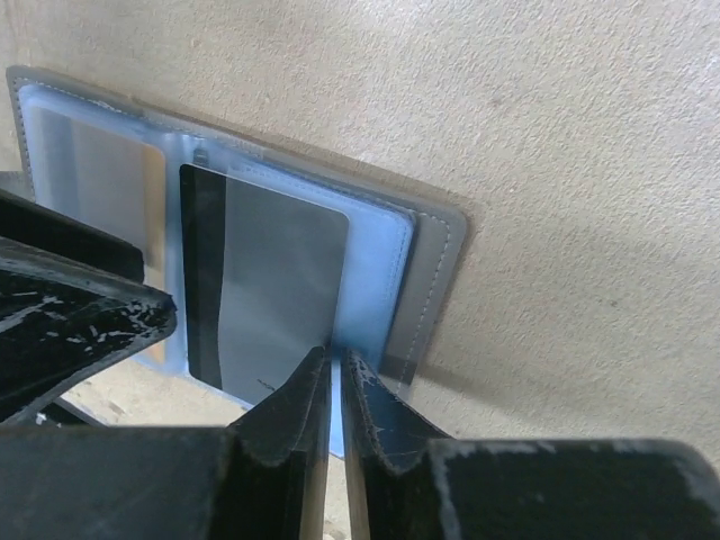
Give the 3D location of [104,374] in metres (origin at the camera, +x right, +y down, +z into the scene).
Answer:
(-0.120, 0.049, 0.222)

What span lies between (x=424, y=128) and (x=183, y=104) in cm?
7.5

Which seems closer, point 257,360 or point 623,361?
point 623,361

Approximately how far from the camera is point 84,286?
111 millimetres

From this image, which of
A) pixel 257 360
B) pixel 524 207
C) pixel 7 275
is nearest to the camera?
pixel 7 275

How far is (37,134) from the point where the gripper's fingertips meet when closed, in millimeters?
126

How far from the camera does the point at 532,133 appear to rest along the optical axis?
11.4 centimetres

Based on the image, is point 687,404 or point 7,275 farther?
point 687,404

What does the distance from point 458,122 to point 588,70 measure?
0.029 meters

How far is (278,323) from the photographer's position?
15.6 cm

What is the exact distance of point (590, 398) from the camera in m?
0.134

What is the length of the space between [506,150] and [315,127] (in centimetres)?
5.0

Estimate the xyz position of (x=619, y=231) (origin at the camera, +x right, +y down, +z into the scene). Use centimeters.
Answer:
(6.0, -0.9, 11.5)

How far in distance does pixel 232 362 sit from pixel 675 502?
0.157 meters

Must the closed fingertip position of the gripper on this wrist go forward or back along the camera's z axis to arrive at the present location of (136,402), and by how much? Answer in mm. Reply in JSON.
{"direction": "forward", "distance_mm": 73}

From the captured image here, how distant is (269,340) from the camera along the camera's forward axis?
16.1 cm

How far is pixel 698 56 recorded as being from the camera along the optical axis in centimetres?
9.7

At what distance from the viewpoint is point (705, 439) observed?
0.415 ft

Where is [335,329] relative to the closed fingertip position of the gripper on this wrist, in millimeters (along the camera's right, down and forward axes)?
(0, -10, 1)

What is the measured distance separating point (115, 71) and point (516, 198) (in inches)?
5.01

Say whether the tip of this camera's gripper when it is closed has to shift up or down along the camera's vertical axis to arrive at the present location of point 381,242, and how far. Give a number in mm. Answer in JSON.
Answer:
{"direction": "up", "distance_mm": 36}

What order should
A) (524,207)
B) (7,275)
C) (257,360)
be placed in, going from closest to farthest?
(7,275)
(524,207)
(257,360)

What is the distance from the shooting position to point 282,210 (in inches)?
5.49

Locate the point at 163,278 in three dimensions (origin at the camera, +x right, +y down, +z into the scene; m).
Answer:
(-0.068, 0.003, 0.166)

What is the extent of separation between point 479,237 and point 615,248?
0.103 feet

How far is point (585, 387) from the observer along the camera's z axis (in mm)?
133

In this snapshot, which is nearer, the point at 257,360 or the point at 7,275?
the point at 7,275
